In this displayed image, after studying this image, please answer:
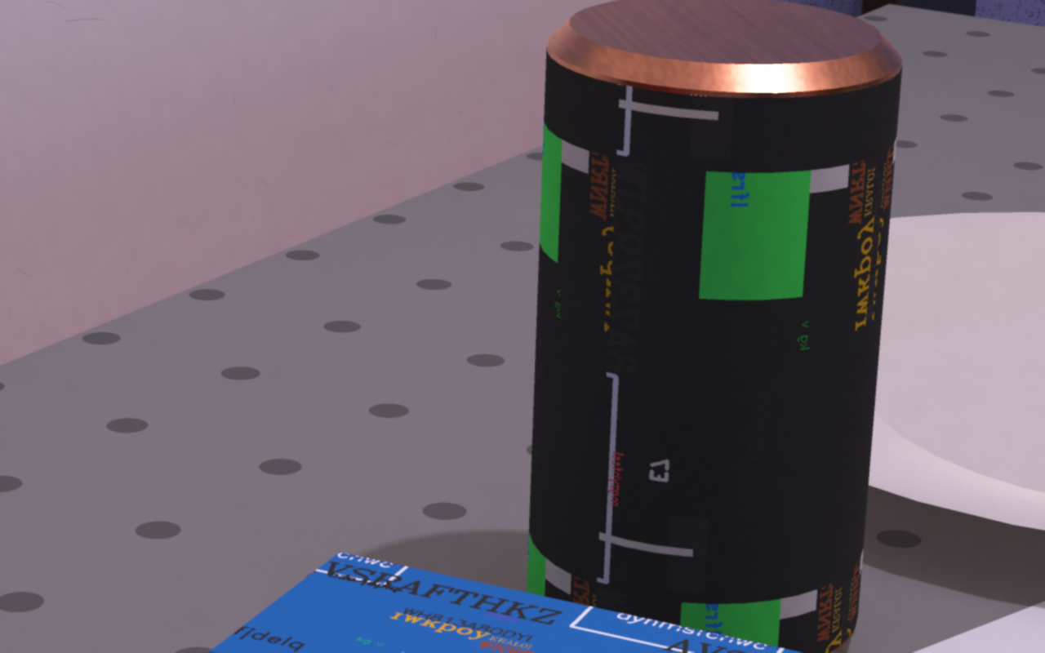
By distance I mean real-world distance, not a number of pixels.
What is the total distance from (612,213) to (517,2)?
0.552 meters

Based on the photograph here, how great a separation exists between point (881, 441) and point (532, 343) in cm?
11.7

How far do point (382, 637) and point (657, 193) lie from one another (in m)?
0.096

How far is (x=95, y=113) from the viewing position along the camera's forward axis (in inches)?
32.14

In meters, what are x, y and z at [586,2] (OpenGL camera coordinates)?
(0.026, 0.130, -1.069)

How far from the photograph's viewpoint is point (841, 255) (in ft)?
1.587

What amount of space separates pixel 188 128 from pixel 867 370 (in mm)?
403

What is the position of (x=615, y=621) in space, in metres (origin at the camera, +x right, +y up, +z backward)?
(0.015, -0.049, -0.446)

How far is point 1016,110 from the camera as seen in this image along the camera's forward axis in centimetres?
94.7

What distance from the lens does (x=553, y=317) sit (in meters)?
0.500

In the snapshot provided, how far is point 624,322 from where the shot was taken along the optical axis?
0.485 meters

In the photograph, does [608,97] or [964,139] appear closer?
[608,97]

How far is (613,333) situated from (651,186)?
0.097 feet

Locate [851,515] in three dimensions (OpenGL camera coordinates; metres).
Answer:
(0.063, -0.036, -0.509)

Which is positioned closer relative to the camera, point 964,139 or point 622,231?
point 622,231

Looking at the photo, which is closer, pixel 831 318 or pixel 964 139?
pixel 831 318

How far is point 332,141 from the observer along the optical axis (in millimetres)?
932

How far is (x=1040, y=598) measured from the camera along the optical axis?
0.553 metres

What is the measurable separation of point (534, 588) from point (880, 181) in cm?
10.6

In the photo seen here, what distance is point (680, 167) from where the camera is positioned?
47.2cm

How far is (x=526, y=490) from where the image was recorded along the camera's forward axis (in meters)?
0.599
